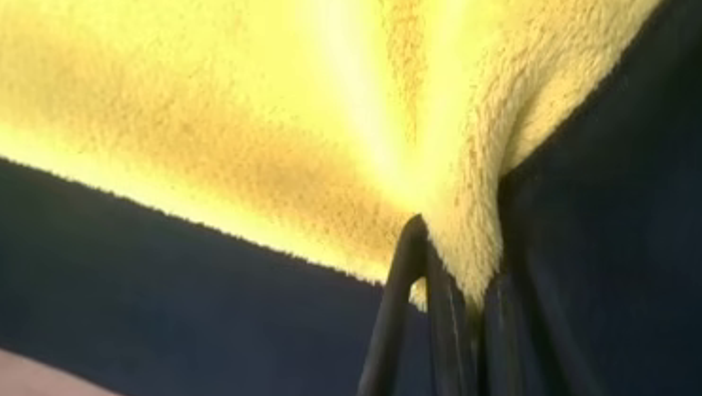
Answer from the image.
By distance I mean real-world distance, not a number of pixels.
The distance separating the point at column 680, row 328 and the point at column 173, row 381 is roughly 19.0 centimetres.
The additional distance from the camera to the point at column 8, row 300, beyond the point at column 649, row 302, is 10.9 centimetres.
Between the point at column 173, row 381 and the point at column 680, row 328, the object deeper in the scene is the point at column 173, row 381.
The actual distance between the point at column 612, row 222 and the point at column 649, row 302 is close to 2.6 centimetres.
